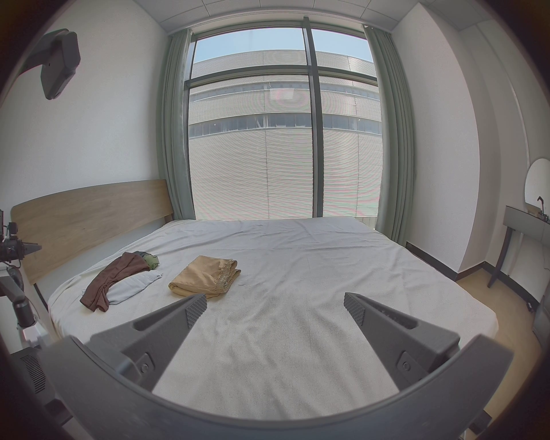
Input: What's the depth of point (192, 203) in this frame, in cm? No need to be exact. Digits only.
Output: 149
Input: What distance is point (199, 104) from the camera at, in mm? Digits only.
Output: 1309
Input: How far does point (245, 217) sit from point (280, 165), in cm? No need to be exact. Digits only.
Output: 67
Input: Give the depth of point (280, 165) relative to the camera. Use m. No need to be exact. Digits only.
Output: 1.48
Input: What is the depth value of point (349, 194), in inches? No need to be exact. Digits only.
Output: 57
